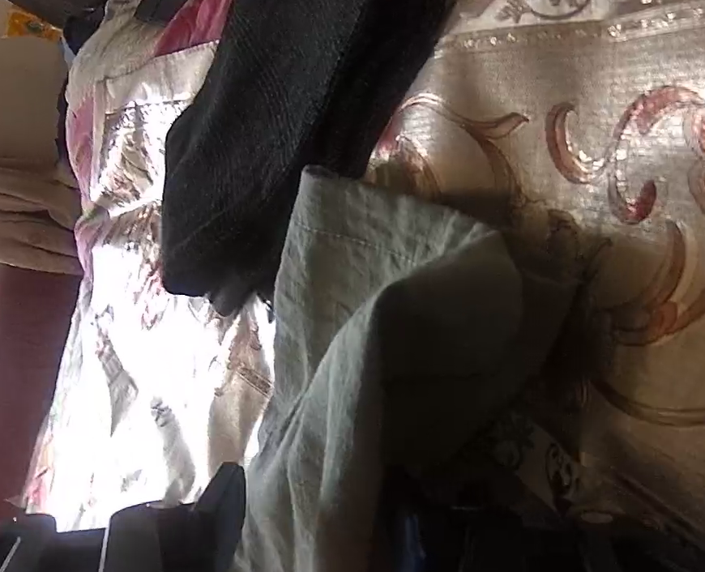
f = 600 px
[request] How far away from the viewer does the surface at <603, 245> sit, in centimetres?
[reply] The depth is 11.7 cm.
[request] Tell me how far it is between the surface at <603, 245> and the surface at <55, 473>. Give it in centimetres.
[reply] 102.9 cm
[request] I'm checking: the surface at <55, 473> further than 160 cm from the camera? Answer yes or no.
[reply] no
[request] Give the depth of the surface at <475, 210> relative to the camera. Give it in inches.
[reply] Roughly 6.0 in.
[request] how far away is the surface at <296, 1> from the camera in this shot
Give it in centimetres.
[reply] Close to 31.3 cm.
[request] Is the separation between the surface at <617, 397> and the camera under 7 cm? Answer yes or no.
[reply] no
